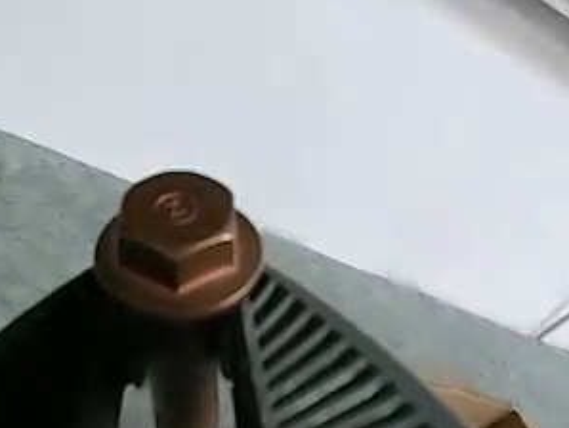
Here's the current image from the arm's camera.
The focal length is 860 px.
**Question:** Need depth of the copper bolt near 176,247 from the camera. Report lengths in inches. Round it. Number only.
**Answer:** 4

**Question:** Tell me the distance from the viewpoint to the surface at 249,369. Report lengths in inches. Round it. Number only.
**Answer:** 4

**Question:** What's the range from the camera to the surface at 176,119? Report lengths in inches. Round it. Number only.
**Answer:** 21

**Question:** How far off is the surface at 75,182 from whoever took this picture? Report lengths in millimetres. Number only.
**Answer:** 506

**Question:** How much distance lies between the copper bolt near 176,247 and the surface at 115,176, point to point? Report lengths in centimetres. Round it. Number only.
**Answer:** 44

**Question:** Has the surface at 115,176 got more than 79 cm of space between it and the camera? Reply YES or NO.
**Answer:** NO

